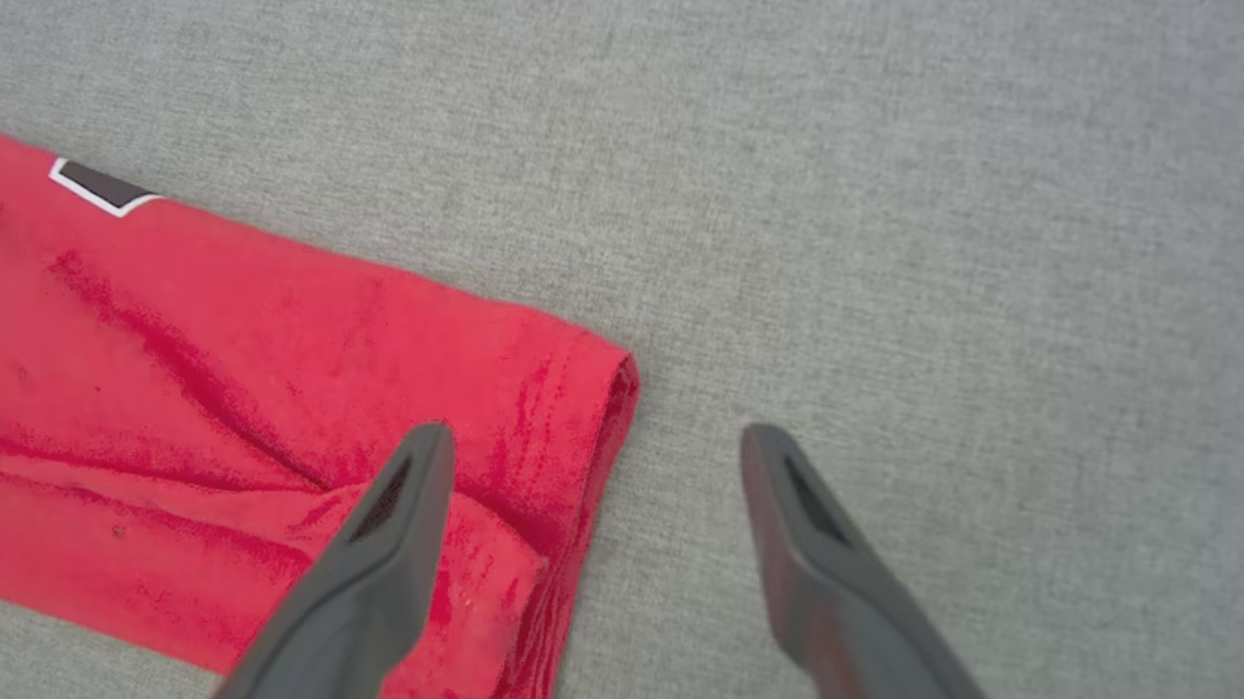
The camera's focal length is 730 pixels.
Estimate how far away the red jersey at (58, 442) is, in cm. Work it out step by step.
Physical size ≈ 12.4 cm
Endpoints: (2, 598), (150, 193)
Size in the image = √((150 − 2)² + (598 − 193)²) = 431 px
Depth = focal length × physical size ÷ size in the image = 730 × 12.4 ÷ 431 = 21.0 cm
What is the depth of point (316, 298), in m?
0.19
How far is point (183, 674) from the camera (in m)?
0.20
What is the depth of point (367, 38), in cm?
21.7
